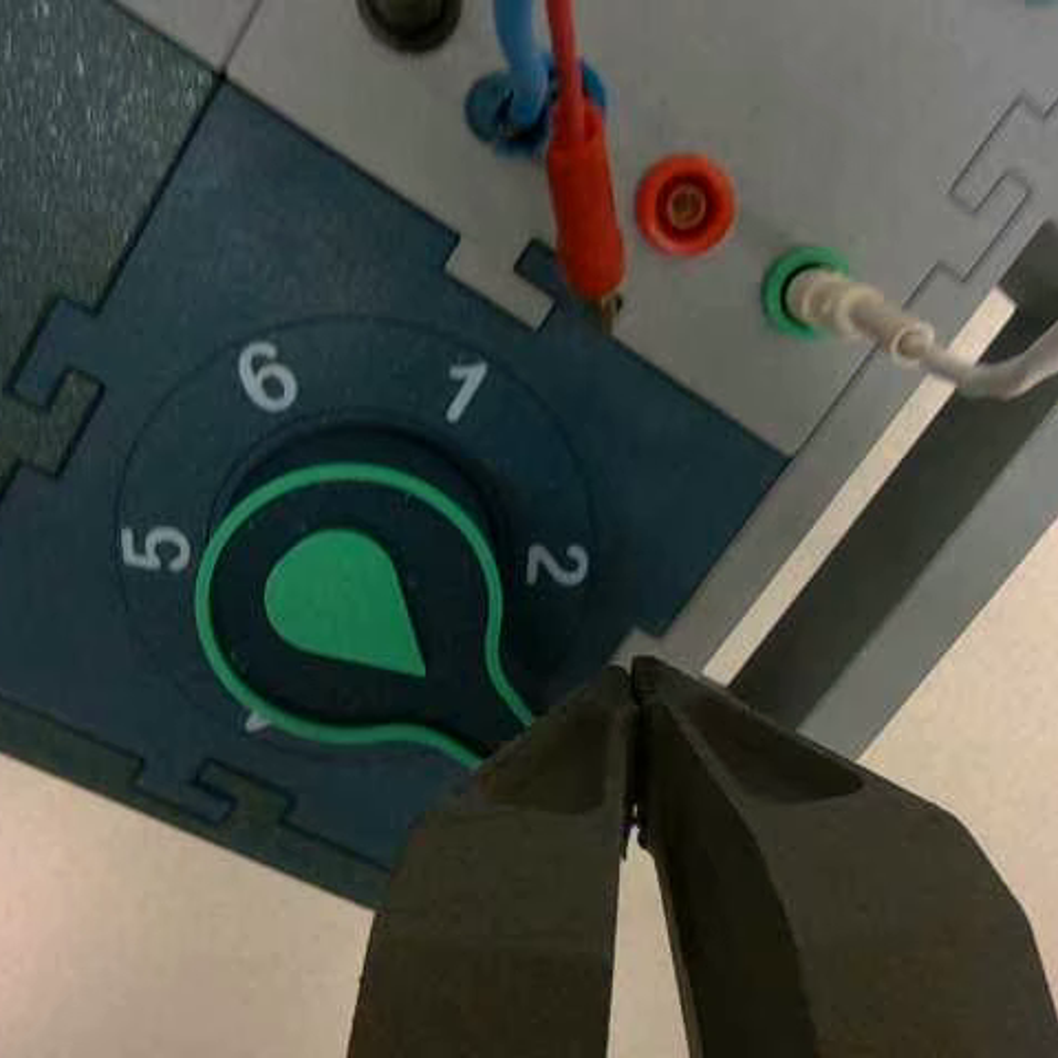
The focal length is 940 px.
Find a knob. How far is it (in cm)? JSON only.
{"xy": [342, 607], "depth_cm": 12.7}
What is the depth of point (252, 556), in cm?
12.5
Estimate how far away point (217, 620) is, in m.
0.126
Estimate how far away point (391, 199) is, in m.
0.130
